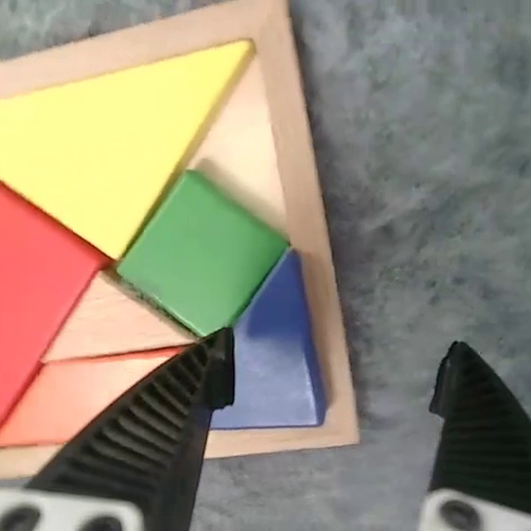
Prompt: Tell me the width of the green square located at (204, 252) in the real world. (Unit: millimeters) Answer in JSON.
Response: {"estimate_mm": 35}

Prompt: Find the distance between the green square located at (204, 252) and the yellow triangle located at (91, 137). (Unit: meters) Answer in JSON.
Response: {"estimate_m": 0.04}

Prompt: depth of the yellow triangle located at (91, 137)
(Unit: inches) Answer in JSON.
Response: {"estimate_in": 5}

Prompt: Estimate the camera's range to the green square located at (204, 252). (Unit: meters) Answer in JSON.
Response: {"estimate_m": 0.14}

